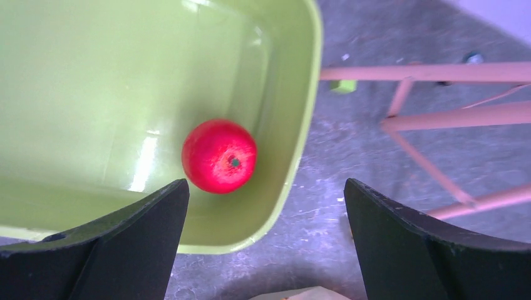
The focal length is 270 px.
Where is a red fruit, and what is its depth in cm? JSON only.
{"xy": [218, 156], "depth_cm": 24.6}
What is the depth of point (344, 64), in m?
0.380
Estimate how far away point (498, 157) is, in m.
0.495
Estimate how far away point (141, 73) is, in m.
0.290
